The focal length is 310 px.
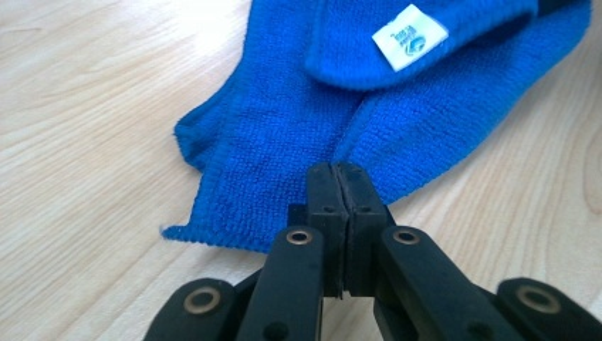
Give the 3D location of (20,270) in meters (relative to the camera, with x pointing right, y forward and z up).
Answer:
(-0.105, 0.114, -0.037)

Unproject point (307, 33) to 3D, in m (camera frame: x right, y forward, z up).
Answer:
(0.003, 0.162, 0.072)

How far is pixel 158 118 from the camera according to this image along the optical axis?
147 mm

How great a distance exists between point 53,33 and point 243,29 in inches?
4.26

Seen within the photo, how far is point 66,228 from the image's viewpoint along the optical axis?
12.2cm

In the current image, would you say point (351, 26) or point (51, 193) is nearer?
point (51, 193)

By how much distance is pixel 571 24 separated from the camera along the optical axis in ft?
0.457

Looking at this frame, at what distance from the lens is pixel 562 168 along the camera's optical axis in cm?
13.8

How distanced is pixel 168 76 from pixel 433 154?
0.134m

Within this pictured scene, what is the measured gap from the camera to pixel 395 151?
11.5 cm

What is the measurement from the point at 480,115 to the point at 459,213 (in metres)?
0.040

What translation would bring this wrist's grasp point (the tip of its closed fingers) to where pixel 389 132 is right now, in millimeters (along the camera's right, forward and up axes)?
(24, 5, 22)

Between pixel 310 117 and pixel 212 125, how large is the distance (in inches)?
1.61

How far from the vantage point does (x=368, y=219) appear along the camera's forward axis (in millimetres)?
74

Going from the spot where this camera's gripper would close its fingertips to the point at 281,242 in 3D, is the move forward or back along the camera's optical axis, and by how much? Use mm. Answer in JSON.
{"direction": "back", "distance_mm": 45}

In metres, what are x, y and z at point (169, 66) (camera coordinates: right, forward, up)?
(-0.070, 0.164, 0.056)

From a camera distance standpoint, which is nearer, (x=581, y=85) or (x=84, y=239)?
(x=84, y=239)

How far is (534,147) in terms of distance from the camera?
0.469ft

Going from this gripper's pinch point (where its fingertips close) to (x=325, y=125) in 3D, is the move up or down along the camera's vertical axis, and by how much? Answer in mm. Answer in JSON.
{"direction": "up", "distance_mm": 26}

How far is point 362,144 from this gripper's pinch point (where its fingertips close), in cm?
2.2

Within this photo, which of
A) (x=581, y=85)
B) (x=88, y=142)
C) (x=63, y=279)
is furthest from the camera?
(x=581, y=85)

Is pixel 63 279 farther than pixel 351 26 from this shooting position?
No

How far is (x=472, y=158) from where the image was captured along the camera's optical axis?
0.140 meters

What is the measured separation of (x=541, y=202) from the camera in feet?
0.426

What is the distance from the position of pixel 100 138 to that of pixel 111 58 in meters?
0.053

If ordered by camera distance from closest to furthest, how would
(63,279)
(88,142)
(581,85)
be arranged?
(63,279) → (88,142) → (581,85)

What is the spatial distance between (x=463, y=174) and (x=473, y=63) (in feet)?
0.160
